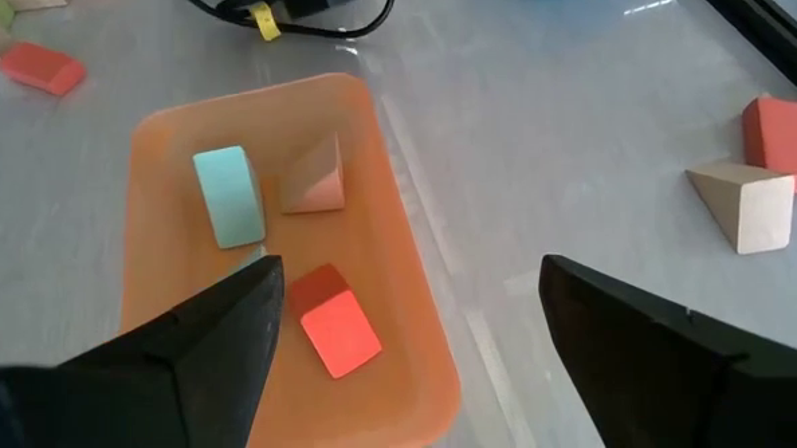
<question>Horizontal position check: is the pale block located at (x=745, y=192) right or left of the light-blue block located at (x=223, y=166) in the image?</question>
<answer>right</answer>
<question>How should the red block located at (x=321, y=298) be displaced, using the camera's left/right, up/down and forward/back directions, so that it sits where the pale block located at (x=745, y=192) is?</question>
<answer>right 22.8 cm, up 5.3 cm, forward 1.7 cm</answer>
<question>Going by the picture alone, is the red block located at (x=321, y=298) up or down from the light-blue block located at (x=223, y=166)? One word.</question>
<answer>down</answer>
